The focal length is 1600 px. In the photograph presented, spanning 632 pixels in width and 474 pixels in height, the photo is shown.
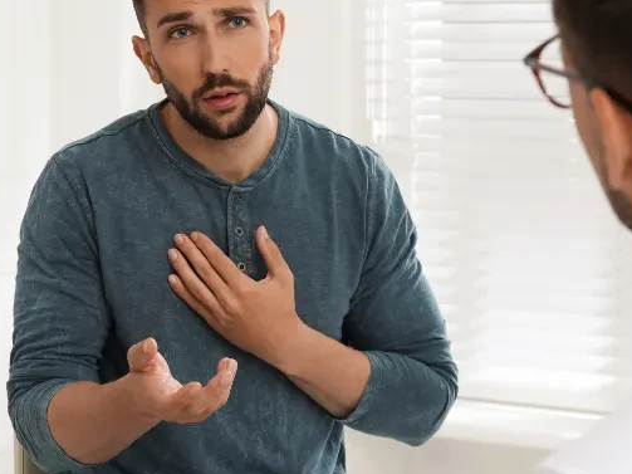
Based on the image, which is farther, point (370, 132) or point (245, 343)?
point (370, 132)

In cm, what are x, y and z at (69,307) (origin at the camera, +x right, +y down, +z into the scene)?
(-32, 9, 205)

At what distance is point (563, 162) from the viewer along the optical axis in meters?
4.05

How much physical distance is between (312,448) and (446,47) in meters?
2.29

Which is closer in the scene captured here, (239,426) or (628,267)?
(239,426)

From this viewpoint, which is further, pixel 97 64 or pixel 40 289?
pixel 97 64

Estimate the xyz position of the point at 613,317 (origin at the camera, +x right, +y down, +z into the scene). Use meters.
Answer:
(0.74, 0.20, 4.05)

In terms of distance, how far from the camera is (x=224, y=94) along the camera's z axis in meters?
2.12

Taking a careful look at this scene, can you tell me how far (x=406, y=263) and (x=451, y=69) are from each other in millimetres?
2079

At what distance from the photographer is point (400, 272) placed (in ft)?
7.20

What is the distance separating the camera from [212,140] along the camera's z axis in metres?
2.14

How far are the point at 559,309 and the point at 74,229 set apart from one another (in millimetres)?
2246

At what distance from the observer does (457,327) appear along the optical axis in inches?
168

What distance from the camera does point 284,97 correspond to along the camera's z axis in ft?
14.1

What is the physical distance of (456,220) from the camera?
4.24 metres

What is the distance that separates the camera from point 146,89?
15.1 ft

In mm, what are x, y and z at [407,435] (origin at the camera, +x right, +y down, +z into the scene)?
(123, 266, 2156)

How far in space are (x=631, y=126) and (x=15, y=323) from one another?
4.28 ft

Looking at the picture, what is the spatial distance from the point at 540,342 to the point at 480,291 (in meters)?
0.21

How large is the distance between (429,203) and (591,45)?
333 centimetres

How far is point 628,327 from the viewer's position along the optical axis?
4020 mm
